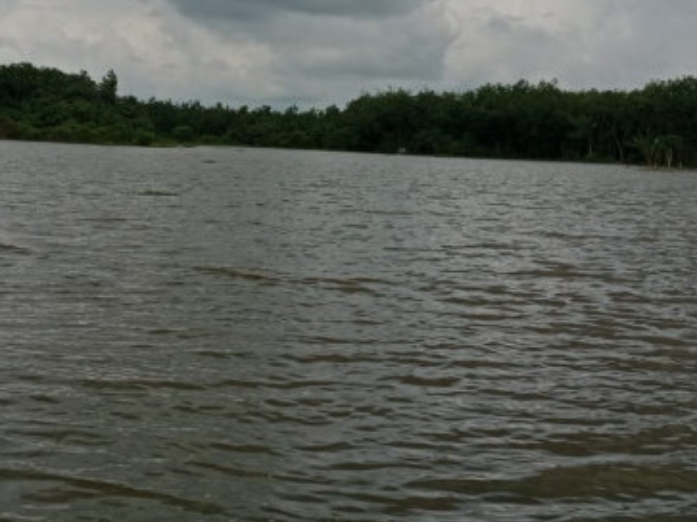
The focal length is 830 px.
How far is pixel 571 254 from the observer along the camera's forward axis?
2550 cm

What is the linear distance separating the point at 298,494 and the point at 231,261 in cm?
1364

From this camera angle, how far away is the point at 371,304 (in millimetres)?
16183

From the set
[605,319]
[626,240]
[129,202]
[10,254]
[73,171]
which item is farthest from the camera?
[73,171]

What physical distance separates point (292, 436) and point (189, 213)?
78.2 ft

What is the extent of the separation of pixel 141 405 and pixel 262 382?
1.71m

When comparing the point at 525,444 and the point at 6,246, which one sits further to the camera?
the point at 6,246

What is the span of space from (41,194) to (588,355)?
30.3m

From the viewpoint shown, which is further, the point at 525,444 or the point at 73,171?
the point at 73,171

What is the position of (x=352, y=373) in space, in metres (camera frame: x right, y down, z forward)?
(0.04, 1.48, 11.28)

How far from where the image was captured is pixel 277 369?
1119 centimetres

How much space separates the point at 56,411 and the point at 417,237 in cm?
2013

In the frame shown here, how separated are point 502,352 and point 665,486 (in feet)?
16.2

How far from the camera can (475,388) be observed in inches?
427

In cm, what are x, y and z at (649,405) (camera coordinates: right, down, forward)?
(370, 176, 1063)

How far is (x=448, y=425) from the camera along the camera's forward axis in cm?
936

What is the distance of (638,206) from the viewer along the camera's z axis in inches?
1907

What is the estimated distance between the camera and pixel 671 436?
951 centimetres

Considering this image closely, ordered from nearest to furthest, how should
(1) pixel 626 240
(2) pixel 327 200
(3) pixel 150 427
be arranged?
(3) pixel 150 427 → (1) pixel 626 240 → (2) pixel 327 200

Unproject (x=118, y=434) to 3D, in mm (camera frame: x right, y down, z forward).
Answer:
(-2298, 1715, 8322)

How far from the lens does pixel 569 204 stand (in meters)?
48.3

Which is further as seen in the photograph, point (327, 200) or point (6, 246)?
point (327, 200)

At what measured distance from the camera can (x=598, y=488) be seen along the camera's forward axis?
25.9 feet
